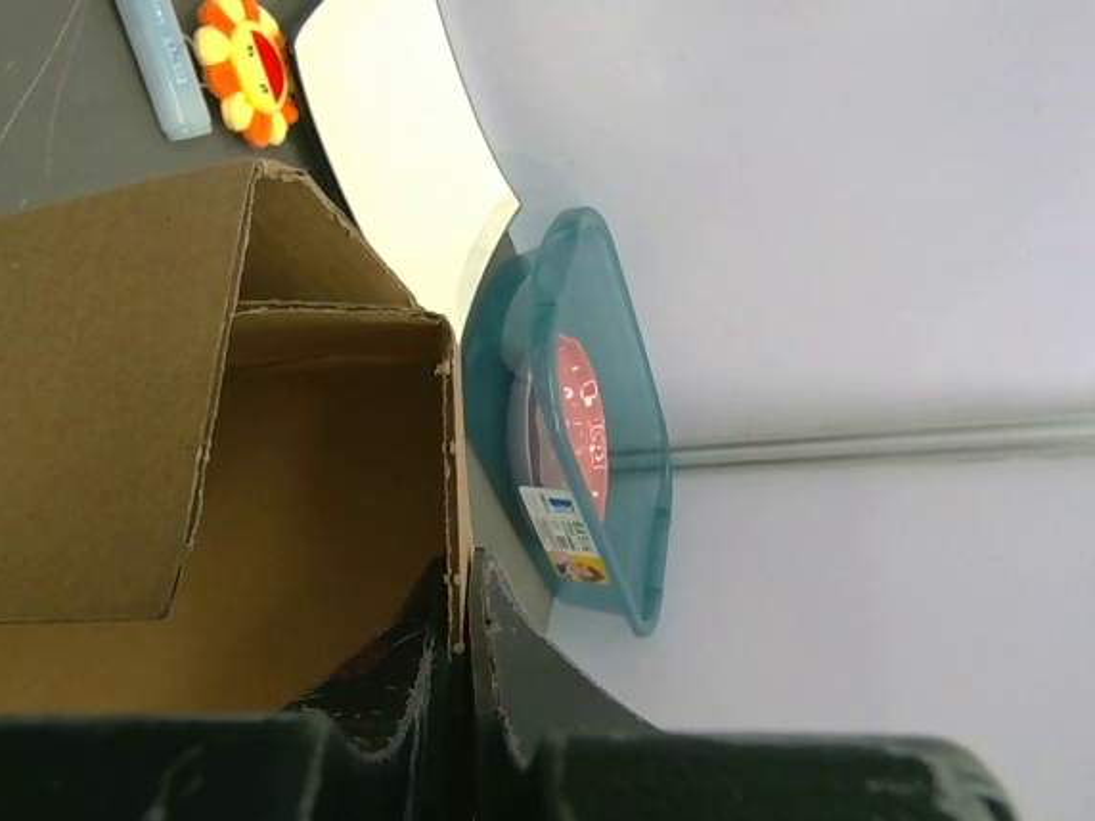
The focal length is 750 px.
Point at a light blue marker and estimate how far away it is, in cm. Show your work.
Position in the image: (152, 27)
Endpoints: (143, 74), (190, 57)
Apparent span = √((190 − 143)² + (74 − 57)²) = 50 px
Physical span ≈ 2.0 cm
Distance = focal length × physical span ÷ apparent span = 750 × 2.0 ÷ 50 = 30.0 cm
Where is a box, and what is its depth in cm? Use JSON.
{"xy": [165, 406], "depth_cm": 9.2}
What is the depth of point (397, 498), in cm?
16.4
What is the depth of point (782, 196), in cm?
61.3
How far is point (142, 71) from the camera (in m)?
0.30
